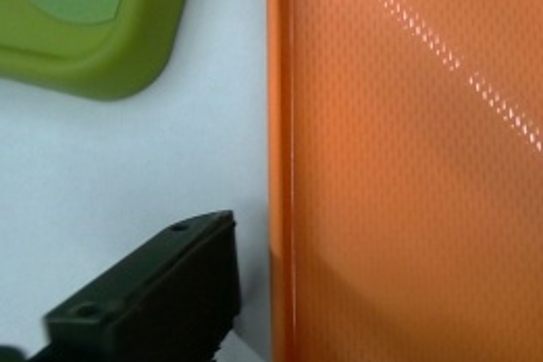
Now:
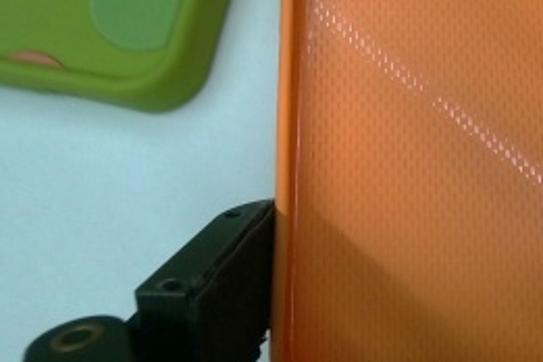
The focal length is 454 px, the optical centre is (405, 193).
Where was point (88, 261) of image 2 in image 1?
[23, 278]
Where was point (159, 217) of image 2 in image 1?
[111, 226]
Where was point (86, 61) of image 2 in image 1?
[14, 35]
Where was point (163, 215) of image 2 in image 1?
[116, 223]
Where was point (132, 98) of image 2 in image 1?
[74, 83]
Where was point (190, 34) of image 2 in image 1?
[145, 5]
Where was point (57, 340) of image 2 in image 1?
on the gripper
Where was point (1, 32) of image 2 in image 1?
out of view
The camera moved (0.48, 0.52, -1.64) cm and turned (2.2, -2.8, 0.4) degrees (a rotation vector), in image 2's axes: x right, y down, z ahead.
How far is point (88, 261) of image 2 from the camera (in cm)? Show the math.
Match in image 1: (23, 278)
Lens distortion: small
Corrected for the turn = (23, 278) rotated by (-2.2, 2.8, -0.4) degrees = (57, 295)
Shift in y = 295 - 261 = 34 px
Pixels from centre = 295 - 193 = 102 px
Depth = (focal length * move down - pixels from centre * move ahead) / shift = (454 * 0.52 - 102 * (-1.64)) / 34 = (236.08 - (-167.28)) / 34 = 403.36 / 34 = 11.9 cm
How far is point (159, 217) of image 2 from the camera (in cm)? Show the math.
Match in image 1: (111, 226)
Lens distortion: small
Corrected for the turn = (111, 226) rotated by (-2.2, 2.8, -0.4) degrees = (141, 244)
Shift in y = 244 - 217 = 27 px
Pixels from centre = 244 - 193 = 51 px
Depth = (focal length * move down - pixels from centre * move ahead) / shift = (454 * 0.52 - 51 * (-1.64)) / 27 = (236.08 - (-83.64)) / 27 = 319.72 / 27 = 11.8 cm
